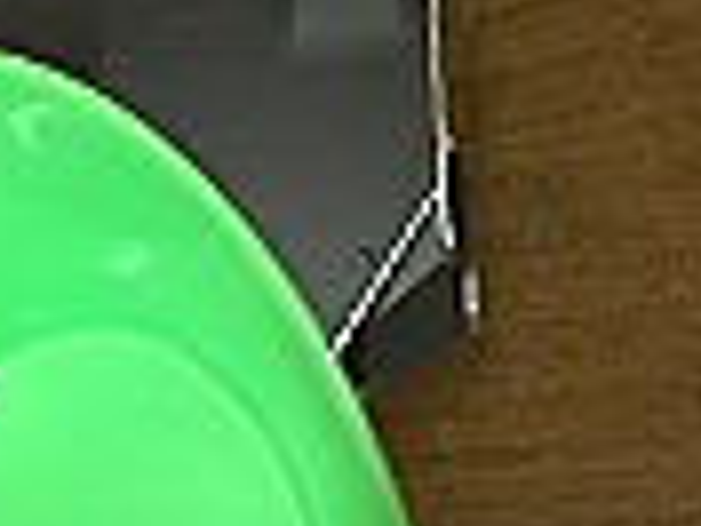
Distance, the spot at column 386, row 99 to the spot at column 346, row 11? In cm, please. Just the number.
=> 6.8
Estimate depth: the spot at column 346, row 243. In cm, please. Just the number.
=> 44.6
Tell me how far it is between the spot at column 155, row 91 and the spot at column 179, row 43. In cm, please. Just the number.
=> 3.8
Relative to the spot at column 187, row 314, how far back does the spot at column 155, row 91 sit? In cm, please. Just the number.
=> 33.0
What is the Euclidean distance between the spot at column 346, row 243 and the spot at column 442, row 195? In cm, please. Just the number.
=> 6.5
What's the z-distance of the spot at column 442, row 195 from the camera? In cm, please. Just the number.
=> 45.5
